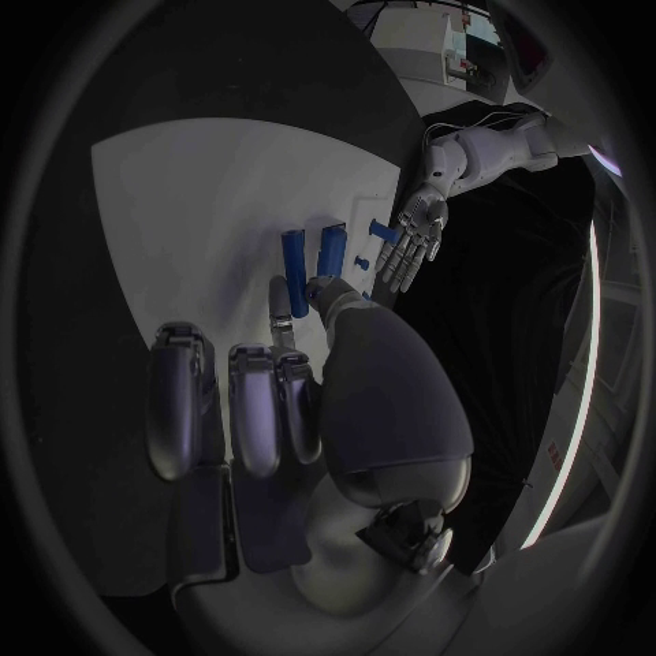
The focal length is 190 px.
<question>Distance from the block at <332, 249> to the surface at <293, 152>? Give it in meters. A rough figure will do.</question>
<answer>0.08</answer>
<question>How far is the surface at <362, 185> from where the picture was taken? Give it in meters. A rough figure will do.</question>
<answer>0.20</answer>
<question>From the camera's point of view, which is nearer: the surface at <293, 152> or the block at <332, 249>?</question>
<answer>surface at <293, 152></answer>
<question>The surface at <321, 137> or the surface at <201, 196>: which one is farther away from the camera?</question>
<answer>surface at <321, 137></answer>
<question>From the camera, how far is the surface at <331, 230>? Give it in meters. A rough figure will do.</question>
<answer>0.16</answer>
